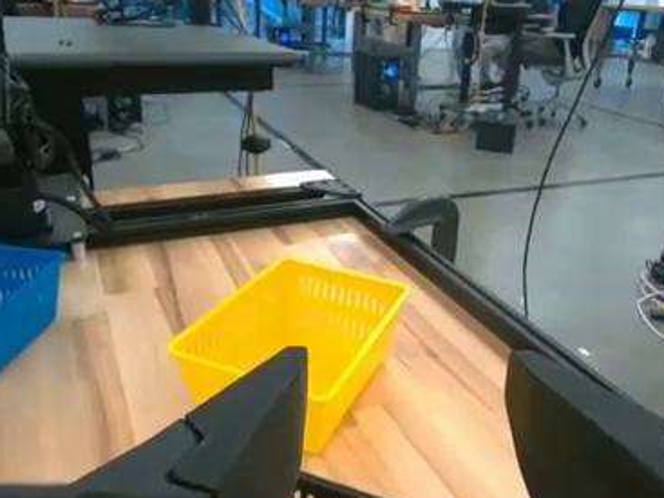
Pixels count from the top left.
For the log: distance between the surface at 619,334 and the surface at 42,214? about 1.9m
How far is the surface at 42,214 from me, looking through this camera? about 0.6m
Would you say the surface at 87,361 is behind the surface at 143,252, depth-wise, from the camera's view? no
